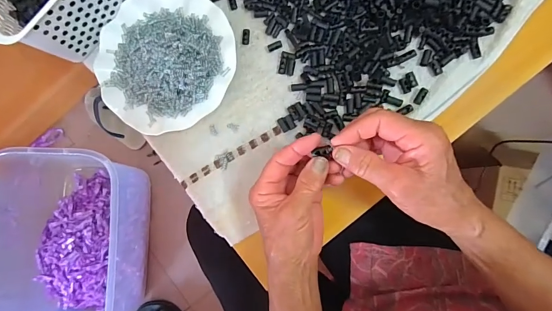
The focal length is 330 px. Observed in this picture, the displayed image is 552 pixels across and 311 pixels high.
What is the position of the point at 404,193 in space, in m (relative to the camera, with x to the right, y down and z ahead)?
(0.103, 0.031, 0.279)

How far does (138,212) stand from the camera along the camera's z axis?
0.885 m

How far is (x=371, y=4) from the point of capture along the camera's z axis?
1.341 feet

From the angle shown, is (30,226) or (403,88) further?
(30,226)

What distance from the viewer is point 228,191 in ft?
1.356

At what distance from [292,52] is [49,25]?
0.945 feet

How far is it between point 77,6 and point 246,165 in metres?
0.273

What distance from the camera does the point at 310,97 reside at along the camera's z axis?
41.3 cm

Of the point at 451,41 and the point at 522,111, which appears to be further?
the point at 522,111

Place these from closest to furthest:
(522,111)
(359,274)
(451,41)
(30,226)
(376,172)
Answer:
(376,172), (451,41), (359,274), (522,111), (30,226)

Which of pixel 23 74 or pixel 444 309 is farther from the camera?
pixel 23 74

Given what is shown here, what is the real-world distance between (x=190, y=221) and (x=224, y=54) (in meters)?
0.280

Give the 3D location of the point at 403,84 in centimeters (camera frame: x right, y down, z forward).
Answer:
(14.8, -8.3, 40.9)

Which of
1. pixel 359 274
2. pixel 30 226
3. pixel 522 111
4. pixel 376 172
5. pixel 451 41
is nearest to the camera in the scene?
pixel 376 172

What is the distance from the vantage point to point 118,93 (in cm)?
41.9

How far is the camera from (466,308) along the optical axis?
17.19 inches

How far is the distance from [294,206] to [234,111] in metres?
0.173

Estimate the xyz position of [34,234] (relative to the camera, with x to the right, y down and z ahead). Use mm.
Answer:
(-775, 252, 972)

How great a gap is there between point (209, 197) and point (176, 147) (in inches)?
3.10

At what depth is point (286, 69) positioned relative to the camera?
0.417 m

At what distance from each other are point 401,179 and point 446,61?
20.6cm

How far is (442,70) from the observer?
16.10 inches

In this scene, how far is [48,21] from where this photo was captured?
34.7cm
